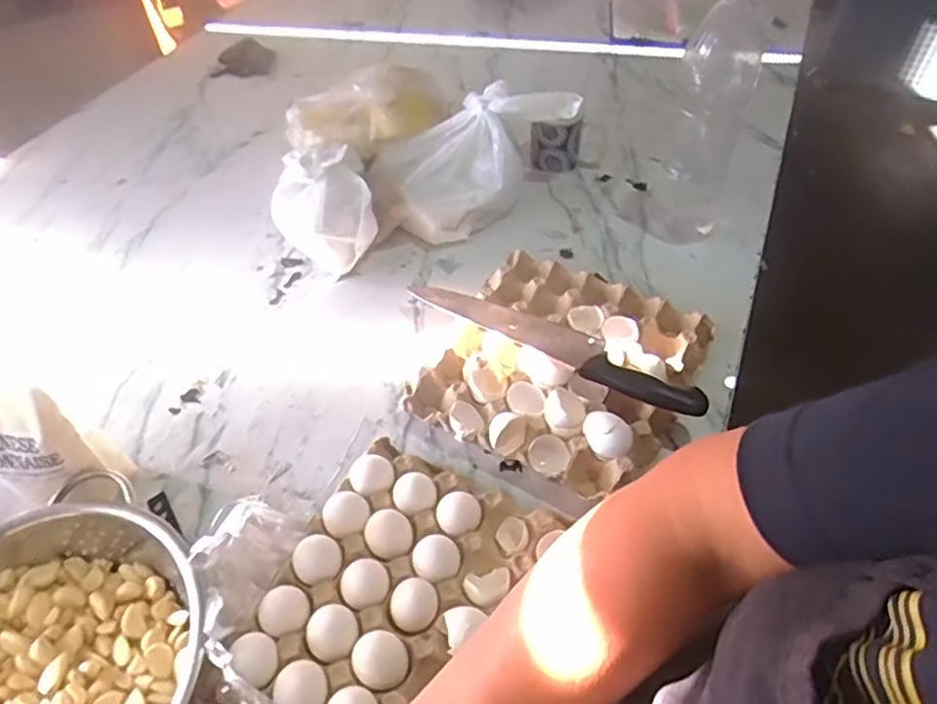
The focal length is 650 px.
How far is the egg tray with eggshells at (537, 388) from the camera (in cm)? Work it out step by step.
Edge pixels: (455, 308), (682, 443)
Actual size: about 29.6 cm
Size in pixels = sqrt((682 - 455)^2 + (443 - 308)^2) = 264 px
Distance = focal length * actual size / size in pixels = 650 * 29.6 / 264 = 72.9 cm
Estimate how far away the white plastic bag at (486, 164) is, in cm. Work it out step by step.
Edge pixels: (385, 220), (581, 96)
Actual size: about 31.9 cm
Size in pixels = sqrt((581 - 385)^2 + (220 - 96)^2) = 232 px
Distance = focal length * actual size / size in pixels = 650 * 31.9 / 232 = 89.4 cm
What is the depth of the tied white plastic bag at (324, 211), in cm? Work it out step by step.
Edge pixels: (336, 146), (336, 278)
Actual size: about 17.8 cm
Size in pixels = 278 - 146 = 132 px
Distance = focal length * actual size / size in pixels = 650 * 17.8 / 132 = 87.7 cm
